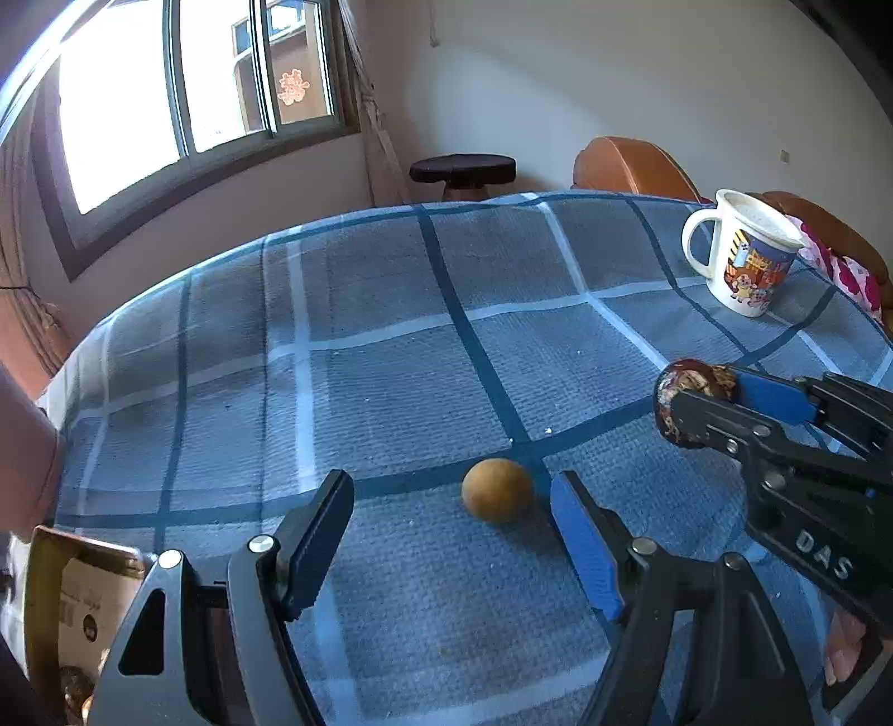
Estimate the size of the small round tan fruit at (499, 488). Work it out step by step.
True span: about 2.6 cm
Edges: (485, 521), (512, 460)
Apparent span = sqrt((512 - 485)^2 + (521 - 460)^2) = 67 px
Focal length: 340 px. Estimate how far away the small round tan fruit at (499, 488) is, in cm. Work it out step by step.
Depth = focal length * true span / apparent span = 340 * 2.6 / 67 = 13.2 cm
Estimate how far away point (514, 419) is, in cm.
17.3
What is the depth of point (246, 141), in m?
1.016
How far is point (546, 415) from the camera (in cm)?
17.2
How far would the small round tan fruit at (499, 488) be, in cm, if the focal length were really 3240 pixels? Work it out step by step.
Depth = focal length * true span / apparent span = 3240 * 2.6 / 67 = 125.7 cm
